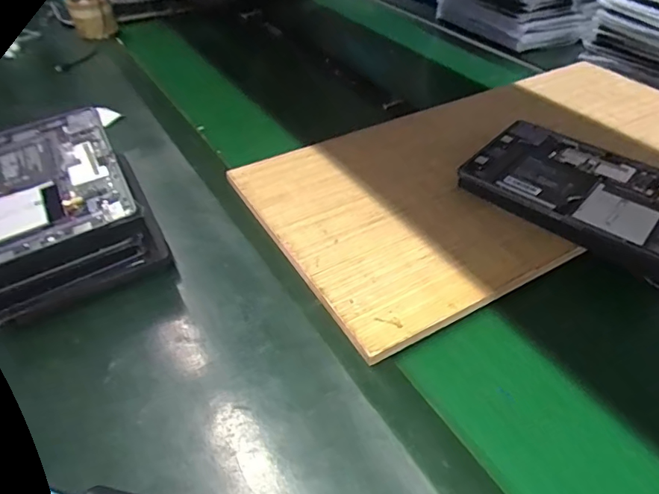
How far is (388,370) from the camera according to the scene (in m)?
0.446

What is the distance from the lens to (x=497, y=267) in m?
0.503

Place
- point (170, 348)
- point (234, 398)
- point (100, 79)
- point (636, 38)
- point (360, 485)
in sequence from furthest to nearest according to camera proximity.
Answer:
1. point (100, 79)
2. point (636, 38)
3. point (170, 348)
4. point (234, 398)
5. point (360, 485)

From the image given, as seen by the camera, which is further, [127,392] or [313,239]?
[313,239]

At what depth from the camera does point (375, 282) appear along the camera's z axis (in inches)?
19.61

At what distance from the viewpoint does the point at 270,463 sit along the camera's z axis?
0.386m

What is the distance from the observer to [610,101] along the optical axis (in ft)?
2.540

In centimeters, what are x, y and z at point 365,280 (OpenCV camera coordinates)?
(3.7, 3.5, 50.0)

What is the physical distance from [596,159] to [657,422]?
314mm

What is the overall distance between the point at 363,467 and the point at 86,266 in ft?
1.113

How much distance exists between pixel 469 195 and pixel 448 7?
0.678 meters

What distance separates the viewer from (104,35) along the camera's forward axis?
1.167 metres

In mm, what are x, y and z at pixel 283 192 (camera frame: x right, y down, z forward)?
(-58, -69, 622)

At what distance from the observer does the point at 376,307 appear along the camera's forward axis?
0.473 metres

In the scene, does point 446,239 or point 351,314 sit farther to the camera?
point 446,239

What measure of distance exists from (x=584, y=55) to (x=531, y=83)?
182 mm

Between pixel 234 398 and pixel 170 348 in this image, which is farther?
pixel 170 348

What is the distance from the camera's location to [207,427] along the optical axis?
1.367ft

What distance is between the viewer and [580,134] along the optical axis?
701 mm

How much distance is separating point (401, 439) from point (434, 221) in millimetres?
258

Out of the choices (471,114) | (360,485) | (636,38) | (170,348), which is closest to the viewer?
(360,485)

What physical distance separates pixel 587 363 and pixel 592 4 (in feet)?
2.665

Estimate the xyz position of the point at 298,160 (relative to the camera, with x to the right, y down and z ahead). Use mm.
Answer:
(-42, -120, 674)
